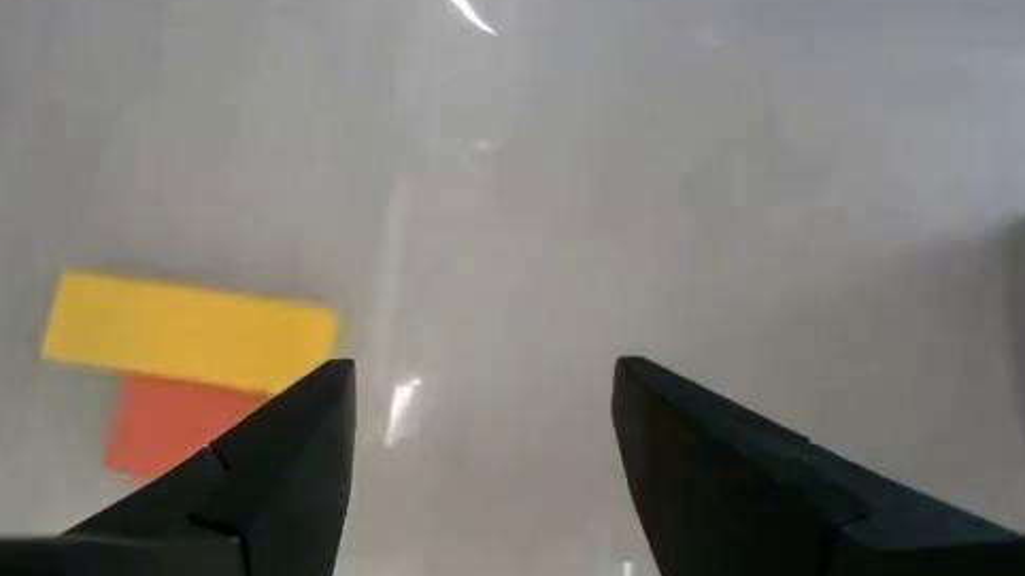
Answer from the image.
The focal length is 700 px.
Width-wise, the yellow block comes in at 2.7 cm.
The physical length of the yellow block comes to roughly 8.9 cm.
